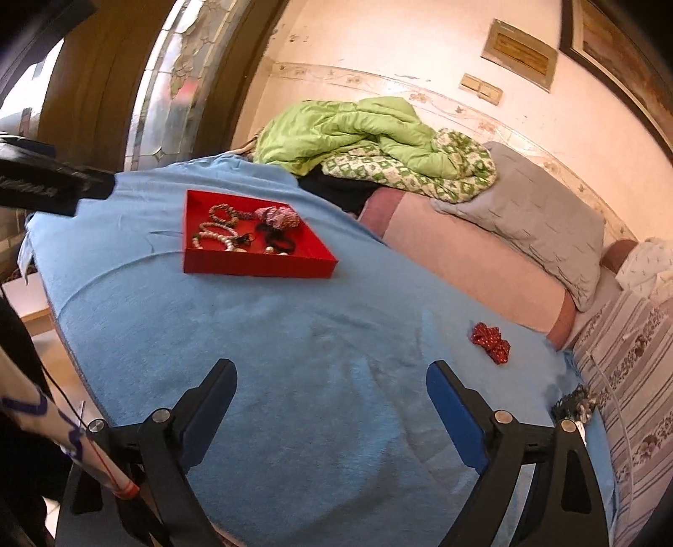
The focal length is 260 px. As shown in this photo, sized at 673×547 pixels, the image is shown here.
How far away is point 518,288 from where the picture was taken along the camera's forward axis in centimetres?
62.3

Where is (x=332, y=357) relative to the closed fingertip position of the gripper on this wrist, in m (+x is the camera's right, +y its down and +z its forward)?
(0.000, 0.038, 0.147)

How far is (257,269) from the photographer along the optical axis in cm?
34.6

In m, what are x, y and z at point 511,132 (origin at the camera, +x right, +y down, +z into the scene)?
(0.699, -0.608, 0.675)

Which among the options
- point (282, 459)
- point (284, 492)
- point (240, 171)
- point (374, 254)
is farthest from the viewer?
point (240, 171)

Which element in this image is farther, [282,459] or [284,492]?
[282,459]

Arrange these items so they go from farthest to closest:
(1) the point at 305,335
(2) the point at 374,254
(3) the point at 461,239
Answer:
(3) the point at 461,239 > (2) the point at 374,254 > (1) the point at 305,335

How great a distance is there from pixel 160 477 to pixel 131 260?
0.324 m

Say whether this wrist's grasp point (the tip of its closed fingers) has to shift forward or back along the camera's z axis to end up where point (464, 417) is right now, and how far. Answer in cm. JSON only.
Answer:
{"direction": "back", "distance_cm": 5.8}

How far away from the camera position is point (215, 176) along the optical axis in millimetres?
620

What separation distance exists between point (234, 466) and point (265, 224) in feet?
1.396

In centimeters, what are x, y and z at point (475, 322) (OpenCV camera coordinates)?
(31.8, 7.3, 50.4)

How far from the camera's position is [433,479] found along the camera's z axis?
0.175 metres

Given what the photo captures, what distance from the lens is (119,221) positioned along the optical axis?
31.1 centimetres

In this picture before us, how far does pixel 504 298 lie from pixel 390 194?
47.1 cm

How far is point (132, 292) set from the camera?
0.747 feet

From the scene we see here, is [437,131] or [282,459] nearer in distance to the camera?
[282,459]

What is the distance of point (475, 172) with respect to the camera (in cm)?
62.5

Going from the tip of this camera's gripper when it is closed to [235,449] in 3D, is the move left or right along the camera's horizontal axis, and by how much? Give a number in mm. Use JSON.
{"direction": "left", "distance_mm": 72}

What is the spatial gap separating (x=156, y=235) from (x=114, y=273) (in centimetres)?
11.3

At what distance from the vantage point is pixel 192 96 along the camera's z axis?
76.6 cm

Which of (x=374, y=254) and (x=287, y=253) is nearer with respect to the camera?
(x=287, y=253)

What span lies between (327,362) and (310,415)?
7.2 centimetres

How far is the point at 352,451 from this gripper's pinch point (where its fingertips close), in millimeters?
116

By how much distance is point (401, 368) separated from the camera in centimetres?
30.3

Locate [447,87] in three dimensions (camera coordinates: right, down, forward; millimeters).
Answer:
(465, -812, 716)
